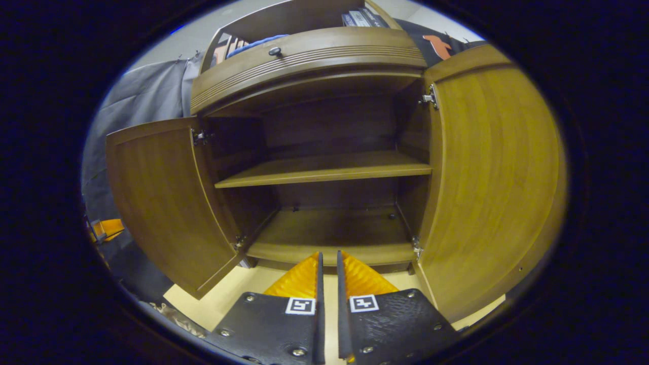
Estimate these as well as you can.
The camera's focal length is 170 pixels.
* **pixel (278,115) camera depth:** 0.521 m
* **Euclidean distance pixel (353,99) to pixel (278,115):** 0.273 m
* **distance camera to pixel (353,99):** 0.455 m
